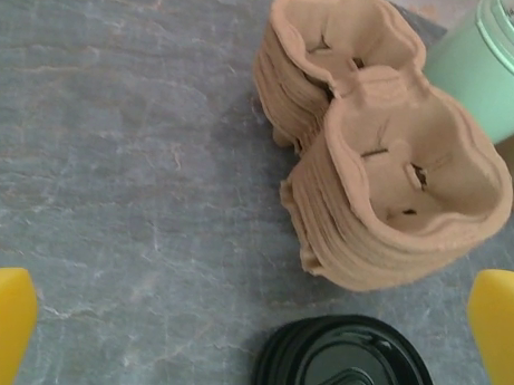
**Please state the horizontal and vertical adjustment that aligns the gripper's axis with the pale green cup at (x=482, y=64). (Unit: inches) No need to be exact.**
right 7 / down 1

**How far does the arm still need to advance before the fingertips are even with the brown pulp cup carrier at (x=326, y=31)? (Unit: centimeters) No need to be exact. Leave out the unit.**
28

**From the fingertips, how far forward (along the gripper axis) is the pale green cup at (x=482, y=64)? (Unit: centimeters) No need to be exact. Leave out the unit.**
25

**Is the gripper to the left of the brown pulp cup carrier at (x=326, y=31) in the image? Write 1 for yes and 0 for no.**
1

